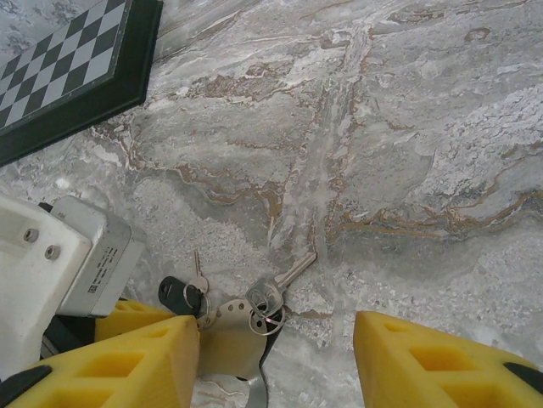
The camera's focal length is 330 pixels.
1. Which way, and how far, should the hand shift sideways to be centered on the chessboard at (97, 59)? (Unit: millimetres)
The side-to-side move that centers the gripper on the chessboard is 206 mm left.
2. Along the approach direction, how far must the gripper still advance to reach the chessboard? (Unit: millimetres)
Ignoring sideways offset, the chessboard is ahead of the fingertips along the tool axis by 353 mm.
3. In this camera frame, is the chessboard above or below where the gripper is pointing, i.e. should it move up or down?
As shown by the wrist cam, the gripper reaches the chessboard in aim by moving up.
